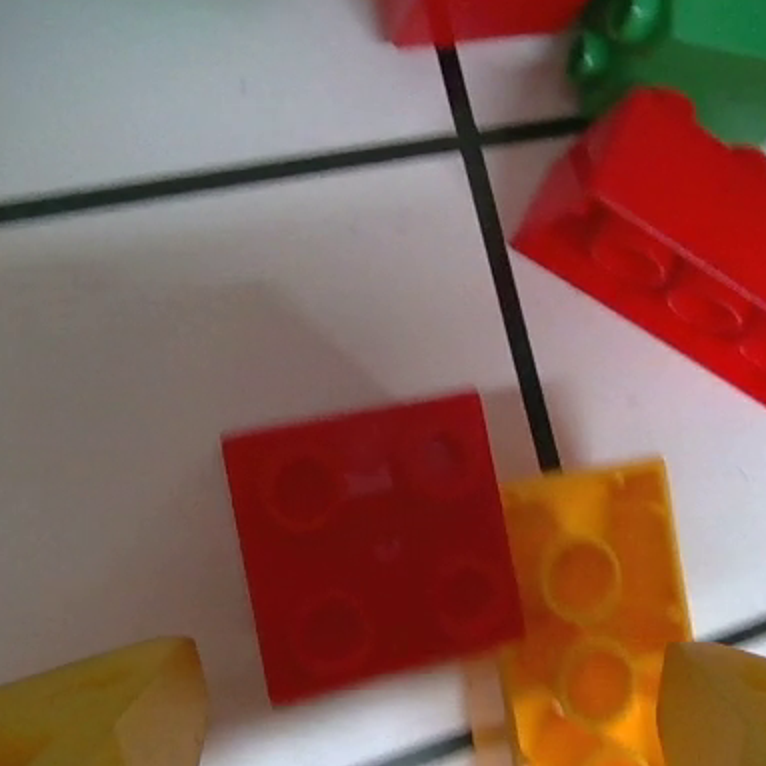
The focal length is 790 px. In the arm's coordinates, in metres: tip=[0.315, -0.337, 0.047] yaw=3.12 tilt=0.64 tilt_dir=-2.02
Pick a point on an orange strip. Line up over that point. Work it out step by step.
Orange strip: pixel (595, 657)
Going straight down, the gripper lands at: (432, 678)
Offset right in the picture ≈ 0.030 m
Offset up in the picture ≈ -0.003 m
Picture right, in the arm's axes = (cos(yaw), sin(yaw)) = (cos(3.12), sin(3.12)) = (-1.000, 0.022)
Picture up, in the arm's axes = (-sin(yaw), cos(yaw)) = (-0.022, -1.000)
Move = offset right · picture right + offset up · picture up = 0.030 · (-1.000, 0.022) + (-0.003) · (-0.022, -1.000) = (-0.030, 0.004) m
New position = tip + move = (0.315, -0.337) + (-0.030, 0.004) = (0.285, -0.333) m
Distance to move = √((-0.030)² + 0.004²) = 0.030 m
Lined up before the move (within 0.02 m)? 0.030 ≥ 0.02, so no
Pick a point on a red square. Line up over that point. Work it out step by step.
Red square: pixel (377, 543)
Going straight down, the gripper lands at: (432, 678)
Offset right in the picture ≈ -0.007 m
Offset up in the picture ≈ 0.016 m
Picture right, in the arm's axes = (cos(yaw), sin(yaw)) = (cos(3.12), sin(3.12)) = (-1.000, 0.022)
Picture up, in the arm's axes = (-sin(yaw), cos(yaw)) = (-0.022, -1.000)
Move = offset right · picture right + offset up · picture up = -0.007 · (-1.000, 0.022) + 0.016 · (-0.022, -1.000) = (0.007, -0.016) m
New position = tip + move = (0.315, -0.337) + (0.007, -0.016) = (0.322, -0.353) m
Distance to move = √(0.007² + (-0.016)²) = 0.017 m
Lined up before the move (within 0.02 m)? 0.017 < 0.02, so yes
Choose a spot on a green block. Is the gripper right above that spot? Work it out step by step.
Green block: pixel (765, 7)
Going straight down, the gripper lands at: (432, 678)
Offset right in the picture ≈ 0.054 m
Offset up in the picture ≈ 0.096 m
Picture right, in the arm's axes = (cos(yaw), sin(yaw)) = (cos(3.12), sin(3.12)) = (-1.000, 0.022)
Picture up, in the arm's axes = (-sin(yaw), cos(yaw)) = (-0.022, -1.000)
Move = offset right · picture right + offset up · picture up = 0.054 · (-1.000, 0.022) + 0.096 · (-0.022, -1.000) = (-0.056, -0.095) m
New position = tip + move = (0.315, -0.337) + (-0.056, -0.095) = (0.259, -0.432) m
Distance to move = √((-0.056)² + (-0.095)²) = 0.110 m
Lined up (within 0.02 m)? 0.110 ≥ 0.02, so no
